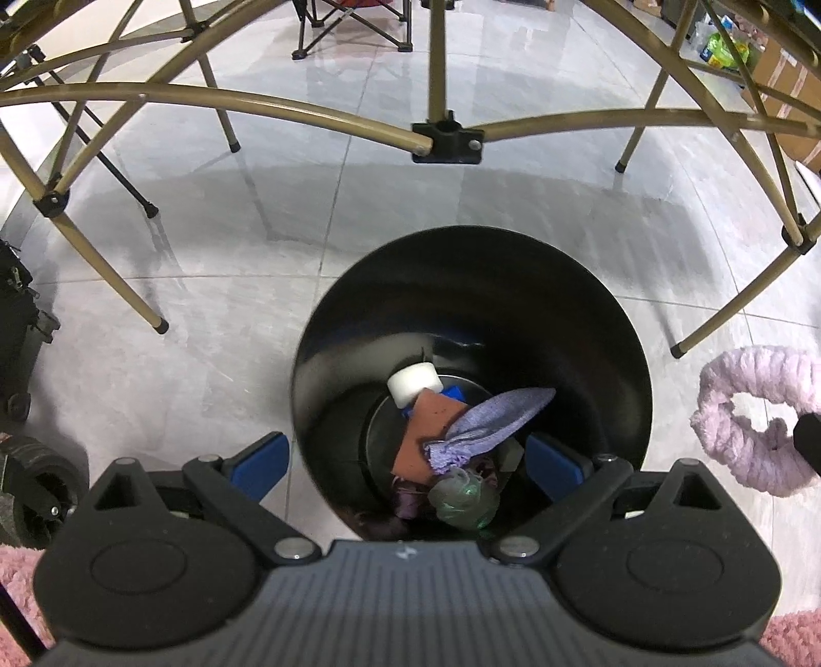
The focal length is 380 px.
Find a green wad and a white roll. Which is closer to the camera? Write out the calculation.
Green wad: pixel (465, 500), depth ≈ 30.5 cm
White roll: pixel (415, 383), depth ≈ 42.9 cm
Compare the depths: 30.5 < 42.9
Closer to the camera: green wad
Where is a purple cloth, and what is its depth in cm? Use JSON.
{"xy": [492, 423], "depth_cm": 36.2}
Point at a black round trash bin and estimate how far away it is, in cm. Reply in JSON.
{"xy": [513, 287], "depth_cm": 28.9}
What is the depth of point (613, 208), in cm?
62.5
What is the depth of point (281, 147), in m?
0.674
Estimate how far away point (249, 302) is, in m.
0.534
